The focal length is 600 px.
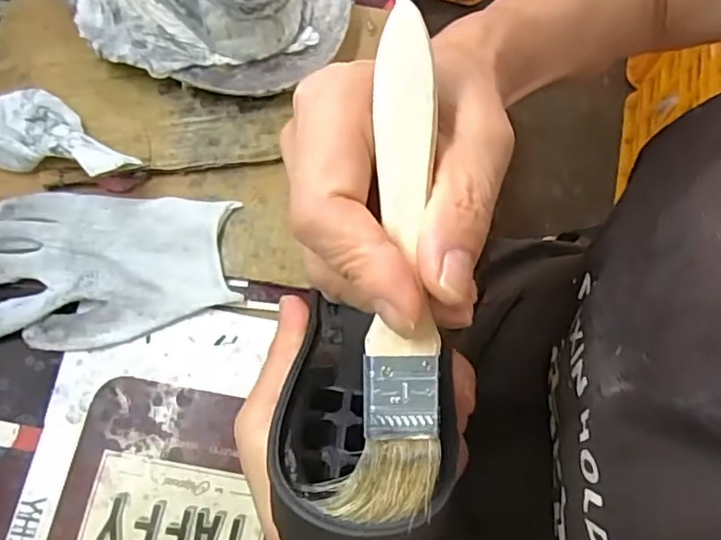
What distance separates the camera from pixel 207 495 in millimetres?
368

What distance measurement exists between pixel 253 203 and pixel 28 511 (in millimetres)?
234

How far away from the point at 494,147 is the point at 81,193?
331 millimetres

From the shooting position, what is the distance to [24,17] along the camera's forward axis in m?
0.49

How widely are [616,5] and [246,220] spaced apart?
26.4 centimetres

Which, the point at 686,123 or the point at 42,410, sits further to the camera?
the point at 42,410

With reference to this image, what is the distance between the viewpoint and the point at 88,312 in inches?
15.43

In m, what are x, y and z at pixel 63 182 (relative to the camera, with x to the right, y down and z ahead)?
(-0.198, -0.059, 0.417)

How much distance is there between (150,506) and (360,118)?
11.60 inches

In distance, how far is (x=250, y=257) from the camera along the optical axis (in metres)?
0.41

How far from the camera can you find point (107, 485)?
0.37 m

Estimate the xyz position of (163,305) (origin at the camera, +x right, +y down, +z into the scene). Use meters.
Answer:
(-0.126, 0.023, 0.395)

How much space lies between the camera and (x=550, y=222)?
1.46 meters

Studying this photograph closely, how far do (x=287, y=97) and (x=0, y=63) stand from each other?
0.706 ft

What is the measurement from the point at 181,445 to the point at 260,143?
214 millimetres

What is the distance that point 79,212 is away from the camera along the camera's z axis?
413 millimetres

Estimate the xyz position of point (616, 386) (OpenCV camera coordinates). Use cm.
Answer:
(8.9, 4.1, 20.1)

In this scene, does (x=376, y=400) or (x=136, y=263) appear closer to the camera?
(x=376, y=400)

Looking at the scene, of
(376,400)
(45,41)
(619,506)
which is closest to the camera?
(376,400)

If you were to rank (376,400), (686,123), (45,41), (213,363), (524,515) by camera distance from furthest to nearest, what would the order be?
(45,41) > (213,363) > (524,515) > (686,123) > (376,400)

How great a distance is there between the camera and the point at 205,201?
1.379 ft

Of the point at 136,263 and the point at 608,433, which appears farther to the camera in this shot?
the point at 136,263

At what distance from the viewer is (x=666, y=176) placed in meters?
0.25
